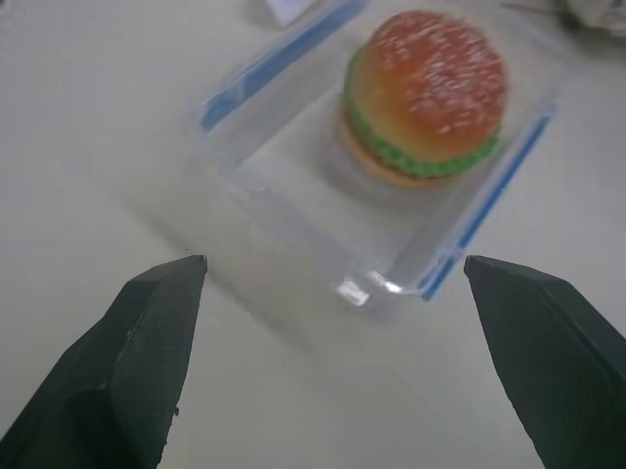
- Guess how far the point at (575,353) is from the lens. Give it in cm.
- approx. 6.4 cm
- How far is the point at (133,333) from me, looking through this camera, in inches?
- approx. 2.5 in
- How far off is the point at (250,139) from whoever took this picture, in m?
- approx. 0.246 m
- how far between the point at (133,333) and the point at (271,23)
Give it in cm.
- approx. 27.7 cm
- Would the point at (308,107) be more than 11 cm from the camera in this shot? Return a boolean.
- true
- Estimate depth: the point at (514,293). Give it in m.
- approx. 0.080 m
